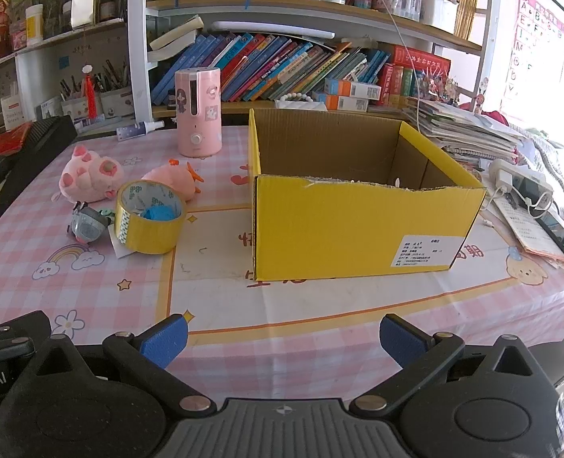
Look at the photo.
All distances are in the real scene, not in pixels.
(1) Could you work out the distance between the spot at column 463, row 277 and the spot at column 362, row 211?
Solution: Around 19 cm.
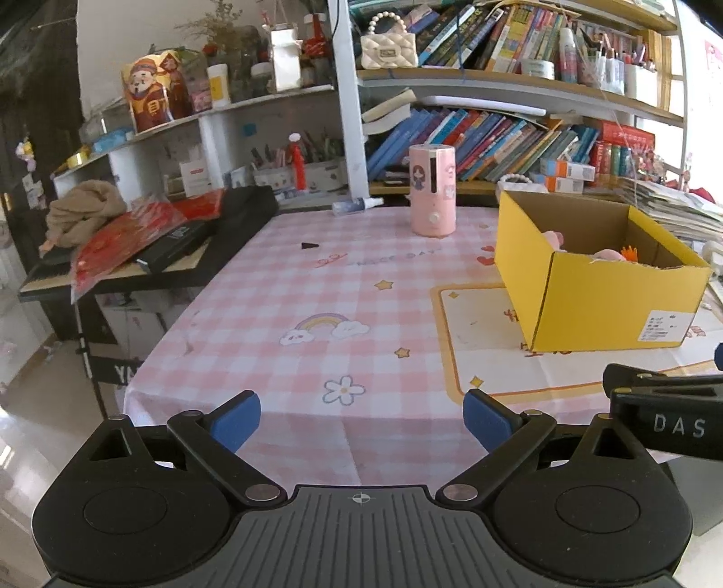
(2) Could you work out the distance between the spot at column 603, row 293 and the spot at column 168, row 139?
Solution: Around 135 cm.
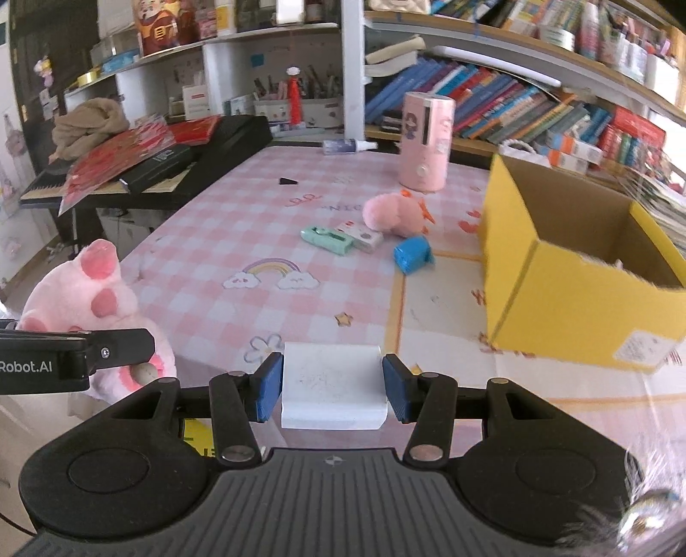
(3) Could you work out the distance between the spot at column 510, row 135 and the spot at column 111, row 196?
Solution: Around 95 cm.
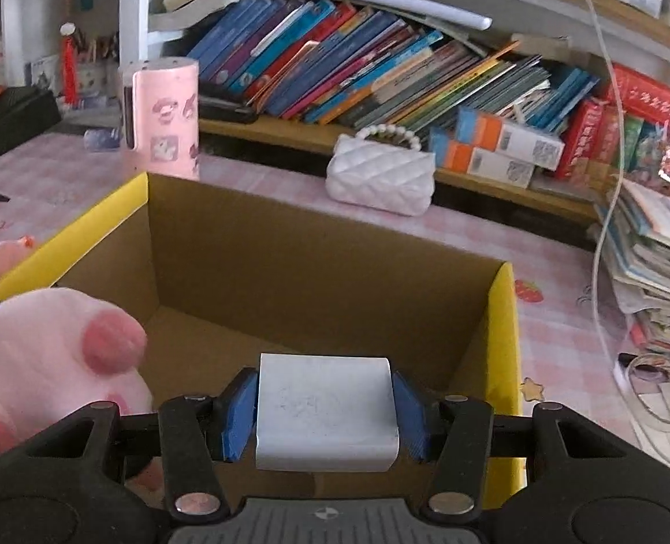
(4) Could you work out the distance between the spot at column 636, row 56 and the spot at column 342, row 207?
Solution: Around 62 cm.
